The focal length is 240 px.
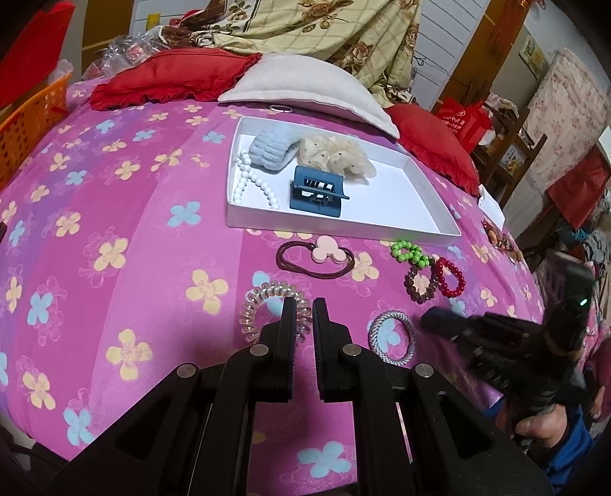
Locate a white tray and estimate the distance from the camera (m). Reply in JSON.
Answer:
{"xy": [343, 228], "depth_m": 0.254}

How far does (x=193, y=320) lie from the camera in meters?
0.167

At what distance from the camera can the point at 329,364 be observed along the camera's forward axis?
73 mm

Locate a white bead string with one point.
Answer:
[247, 176]

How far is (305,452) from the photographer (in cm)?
12.9

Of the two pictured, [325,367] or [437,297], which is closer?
[325,367]

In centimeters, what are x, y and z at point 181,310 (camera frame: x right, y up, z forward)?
(-9.8, -4.9, 16.9)

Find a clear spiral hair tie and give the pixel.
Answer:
(259, 298)

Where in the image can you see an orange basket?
(27, 126)

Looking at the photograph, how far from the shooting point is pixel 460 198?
485mm

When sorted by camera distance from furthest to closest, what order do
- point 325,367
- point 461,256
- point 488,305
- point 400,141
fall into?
point 400,141 > point 461,256 > point 488,305 > point 325,367

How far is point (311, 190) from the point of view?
25.8 cm

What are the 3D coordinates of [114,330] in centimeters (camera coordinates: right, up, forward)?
(-15.1, -6.5, 13.7)

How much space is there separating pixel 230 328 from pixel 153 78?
1.764ft

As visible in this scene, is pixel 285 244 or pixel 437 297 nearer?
pixel 285 244

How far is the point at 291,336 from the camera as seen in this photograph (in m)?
0.085

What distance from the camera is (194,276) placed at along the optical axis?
18.9 cm

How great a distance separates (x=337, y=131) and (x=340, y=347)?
0.488 m

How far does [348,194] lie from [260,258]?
16.9 cm

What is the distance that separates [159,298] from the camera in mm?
167

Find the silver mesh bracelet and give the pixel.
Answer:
(393, 314)

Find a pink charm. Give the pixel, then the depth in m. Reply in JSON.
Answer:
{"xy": [328, 248], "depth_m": 0.245}

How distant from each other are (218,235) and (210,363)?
122mm
